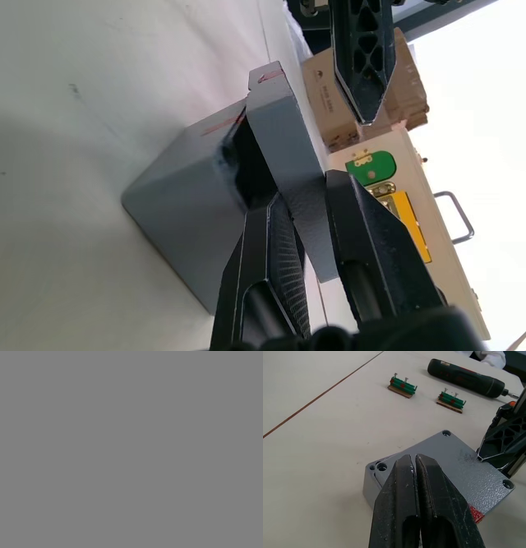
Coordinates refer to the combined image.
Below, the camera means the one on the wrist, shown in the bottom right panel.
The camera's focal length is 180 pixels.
Comparing how far the spot at (361,490) and the lid at (465,469) are from the camera, the nearer is the lid at (465,469).
From the lens, the box at (371,482) is about 5.6 in away.
From the camera's viewpoint, the farther of the spot at (460,371) and the spot at (393,399) is the spot at (460,371).
The spot at (394,382) sits 12.3 in from the camera.
